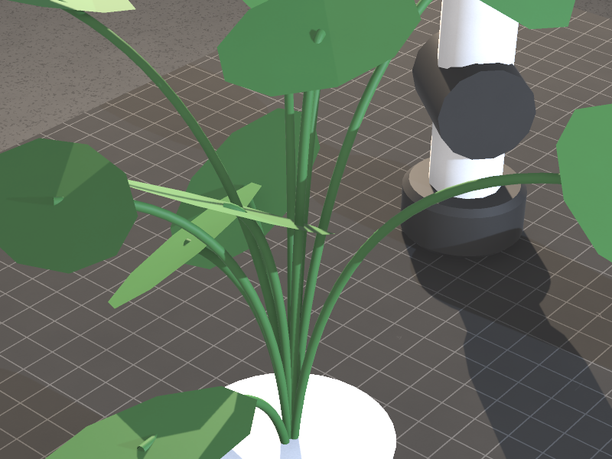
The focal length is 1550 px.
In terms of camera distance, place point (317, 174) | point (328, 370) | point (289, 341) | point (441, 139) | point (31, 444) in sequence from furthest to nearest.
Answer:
1. point (317, 174)
2. point (441, 139)
3. point (328, 370)
4. point (31, 444)
5. point (289, 341)

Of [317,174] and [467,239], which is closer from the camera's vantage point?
[467,239]

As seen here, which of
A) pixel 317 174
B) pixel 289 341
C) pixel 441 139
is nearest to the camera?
pixel 289 341

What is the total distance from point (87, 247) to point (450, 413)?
31.6 cm

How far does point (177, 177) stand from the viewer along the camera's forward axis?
102.5 cm

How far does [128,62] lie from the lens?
3.04 metres

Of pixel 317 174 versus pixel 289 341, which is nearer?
pixel 289 341

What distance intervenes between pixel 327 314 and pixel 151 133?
472 millimetres

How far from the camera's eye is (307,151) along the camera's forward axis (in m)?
0.60

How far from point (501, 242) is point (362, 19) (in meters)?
0.37

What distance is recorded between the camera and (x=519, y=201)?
944 mm

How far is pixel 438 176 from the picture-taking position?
942 millimetres

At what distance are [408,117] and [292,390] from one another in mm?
478

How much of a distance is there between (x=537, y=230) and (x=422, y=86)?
125 millimetres

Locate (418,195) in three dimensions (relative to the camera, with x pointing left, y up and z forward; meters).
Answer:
(-0.068, 0.021, 0.944)

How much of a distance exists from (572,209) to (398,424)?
0.30 metres

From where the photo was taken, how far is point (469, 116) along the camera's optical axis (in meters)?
0.90

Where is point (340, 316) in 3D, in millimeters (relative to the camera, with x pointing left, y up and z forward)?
(-20, -50, 893)

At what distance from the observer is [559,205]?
3.296ft

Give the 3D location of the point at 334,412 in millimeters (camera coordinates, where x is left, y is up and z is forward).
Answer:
(-13, -81, 687)

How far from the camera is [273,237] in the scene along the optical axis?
96.4 cm

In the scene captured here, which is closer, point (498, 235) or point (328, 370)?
point (328, 370)

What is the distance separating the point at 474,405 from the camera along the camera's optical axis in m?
0.82
